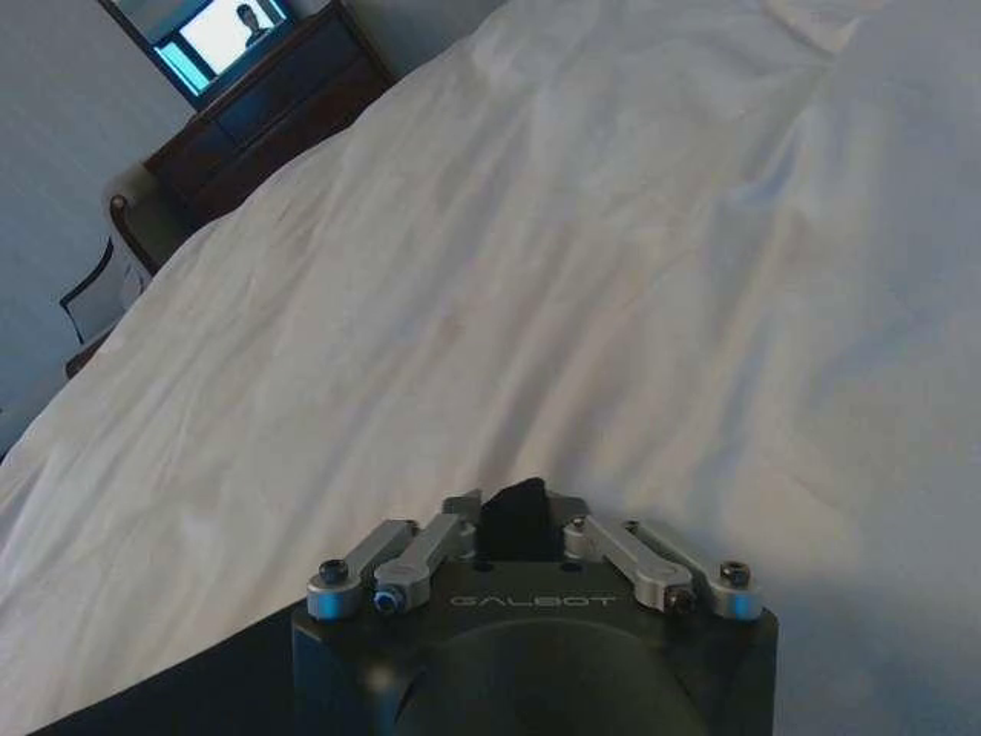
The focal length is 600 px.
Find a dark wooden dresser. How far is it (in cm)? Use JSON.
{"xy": [314, 83], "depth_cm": 263.0}
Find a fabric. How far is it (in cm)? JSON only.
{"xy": [641, 256], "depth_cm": 30.0}
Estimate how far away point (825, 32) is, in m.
0.378
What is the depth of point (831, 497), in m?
0.171
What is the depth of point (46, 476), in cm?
66.0
